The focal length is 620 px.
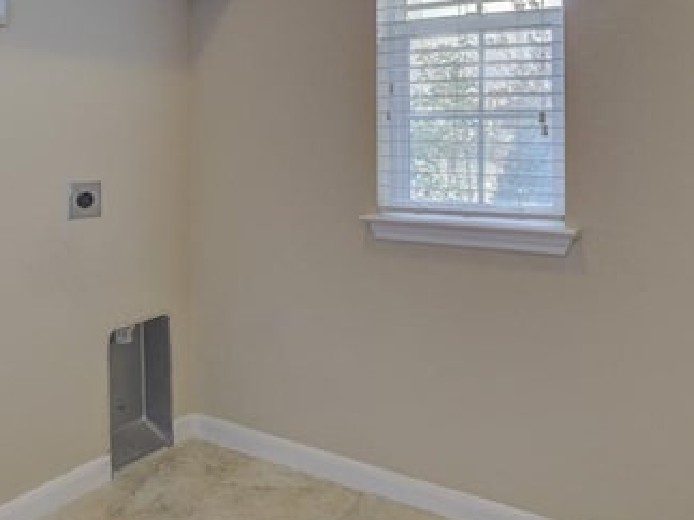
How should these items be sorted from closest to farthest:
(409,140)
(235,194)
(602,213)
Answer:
(602,213) → (409,140) → (235,194)

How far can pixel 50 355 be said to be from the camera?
6.74 ft

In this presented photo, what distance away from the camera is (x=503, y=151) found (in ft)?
5.87

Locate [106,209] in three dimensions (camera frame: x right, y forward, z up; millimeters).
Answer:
(-811, 2143, 181)

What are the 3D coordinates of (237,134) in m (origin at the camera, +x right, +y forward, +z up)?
(-0.40, 2.26, 0.47)

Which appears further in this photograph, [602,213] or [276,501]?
[276,501]

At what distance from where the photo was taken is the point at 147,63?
219cm

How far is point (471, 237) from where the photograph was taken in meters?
1.82

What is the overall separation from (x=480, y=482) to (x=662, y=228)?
0.94 m

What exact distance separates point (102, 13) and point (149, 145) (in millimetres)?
471

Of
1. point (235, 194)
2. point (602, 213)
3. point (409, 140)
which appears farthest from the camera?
point (235, 194)

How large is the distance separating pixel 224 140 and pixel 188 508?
1.24 meters

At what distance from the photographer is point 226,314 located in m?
2.42

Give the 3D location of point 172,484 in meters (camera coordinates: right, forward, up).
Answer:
(-0.58, 2.25, -0.74)

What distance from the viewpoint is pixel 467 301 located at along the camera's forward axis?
1886 mm

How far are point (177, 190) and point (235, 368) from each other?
2.33 feet

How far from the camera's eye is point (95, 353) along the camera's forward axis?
2.19m

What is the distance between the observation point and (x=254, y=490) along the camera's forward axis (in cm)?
220

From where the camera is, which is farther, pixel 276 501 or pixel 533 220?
pixel 276 501

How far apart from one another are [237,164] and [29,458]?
1.13 metres

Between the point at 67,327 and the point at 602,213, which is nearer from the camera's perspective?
the point at 602,213

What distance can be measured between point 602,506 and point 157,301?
1.62 meters

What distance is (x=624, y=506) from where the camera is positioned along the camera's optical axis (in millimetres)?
1746
